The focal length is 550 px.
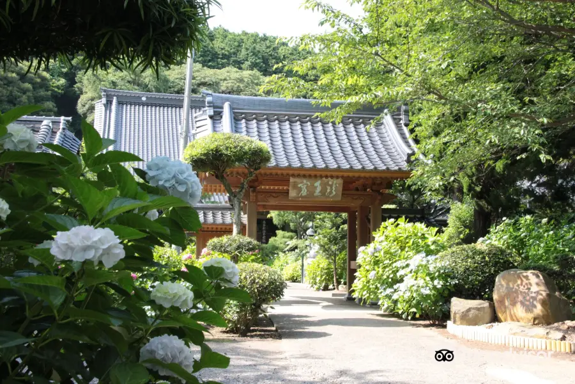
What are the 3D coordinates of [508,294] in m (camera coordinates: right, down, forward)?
(2.58, 1.19, 6.39)

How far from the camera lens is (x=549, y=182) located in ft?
28.4

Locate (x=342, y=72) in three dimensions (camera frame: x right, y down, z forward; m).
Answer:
(0.75, -1.64, 7.54)

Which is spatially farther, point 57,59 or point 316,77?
point 316,77

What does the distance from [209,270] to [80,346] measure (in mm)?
411

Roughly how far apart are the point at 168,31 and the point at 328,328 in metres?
5.53

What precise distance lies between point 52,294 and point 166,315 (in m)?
0.42

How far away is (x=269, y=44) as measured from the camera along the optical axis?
3450 cm

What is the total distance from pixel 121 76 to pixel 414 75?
25.3 meters

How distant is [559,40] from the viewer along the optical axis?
6586 mm

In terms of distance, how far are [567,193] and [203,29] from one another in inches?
312

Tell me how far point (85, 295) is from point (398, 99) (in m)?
5.52

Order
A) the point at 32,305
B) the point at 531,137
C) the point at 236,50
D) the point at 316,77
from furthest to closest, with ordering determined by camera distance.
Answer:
the point at 236,50 → the point at 316,77 → the point at 531,137 → the point at 32,305

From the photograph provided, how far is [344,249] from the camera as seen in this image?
15.8 meters

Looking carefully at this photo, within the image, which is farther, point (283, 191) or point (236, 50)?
point (236, 50)

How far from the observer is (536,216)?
8.82 meters

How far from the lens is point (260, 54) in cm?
3375

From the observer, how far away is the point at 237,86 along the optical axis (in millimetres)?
27656

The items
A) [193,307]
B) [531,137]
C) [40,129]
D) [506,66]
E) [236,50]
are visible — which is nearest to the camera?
[193,307]

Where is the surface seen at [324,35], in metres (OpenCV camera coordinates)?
(0.49, -2.08, 7.27)

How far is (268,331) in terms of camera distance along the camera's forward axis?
22.6 feet

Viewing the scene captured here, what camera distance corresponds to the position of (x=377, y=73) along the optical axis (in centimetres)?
718

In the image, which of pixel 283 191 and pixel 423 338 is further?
pixel 283 191
